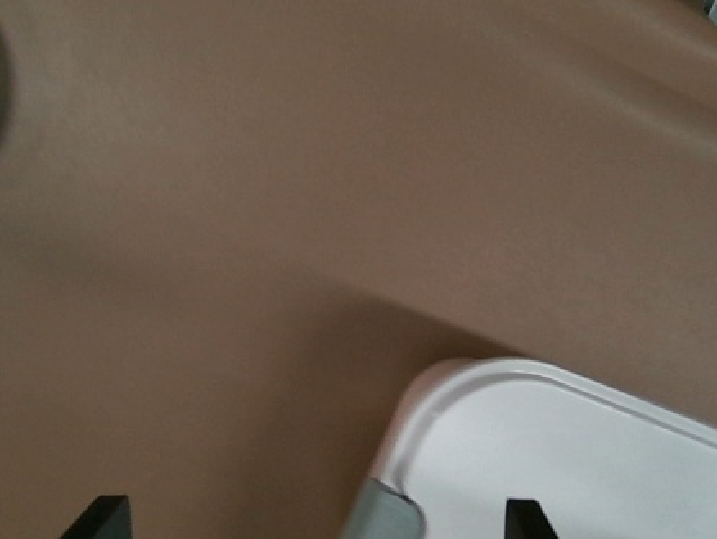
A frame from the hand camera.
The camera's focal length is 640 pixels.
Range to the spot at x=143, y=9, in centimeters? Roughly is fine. approximately 44 cm
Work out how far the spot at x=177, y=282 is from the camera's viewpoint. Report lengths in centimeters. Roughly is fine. approximately 45 cm
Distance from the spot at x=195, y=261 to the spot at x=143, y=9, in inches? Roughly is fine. approximately 7 in
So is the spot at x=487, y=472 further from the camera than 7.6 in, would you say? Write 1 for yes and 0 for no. 1
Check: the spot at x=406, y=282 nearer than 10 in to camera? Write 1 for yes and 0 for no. 0
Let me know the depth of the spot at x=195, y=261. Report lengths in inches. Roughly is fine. approximately 18 in
